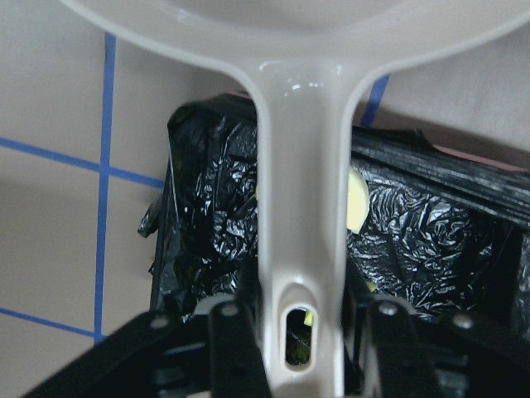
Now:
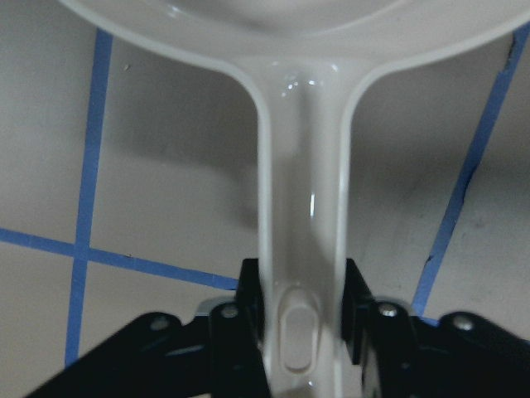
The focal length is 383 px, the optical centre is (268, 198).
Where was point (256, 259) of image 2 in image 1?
on the gripper
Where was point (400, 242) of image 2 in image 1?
out of view
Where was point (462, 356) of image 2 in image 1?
on the gripper
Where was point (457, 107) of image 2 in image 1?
out of view
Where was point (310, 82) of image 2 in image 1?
moved
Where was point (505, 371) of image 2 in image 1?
on the gripper
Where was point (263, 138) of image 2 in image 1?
moved
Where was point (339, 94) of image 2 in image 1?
moved
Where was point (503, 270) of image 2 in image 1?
out of view
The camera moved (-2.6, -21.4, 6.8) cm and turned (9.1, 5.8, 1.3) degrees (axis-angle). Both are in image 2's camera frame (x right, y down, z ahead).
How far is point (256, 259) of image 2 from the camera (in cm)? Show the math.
Match in image 1: it moves with the camera, so can't triangulate
Depth by eye ≈ 14.9 cm
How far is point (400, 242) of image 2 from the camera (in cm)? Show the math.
Match in image 1: out of view, so can't triangulate
Depth by eye ≈ 26.3 cm
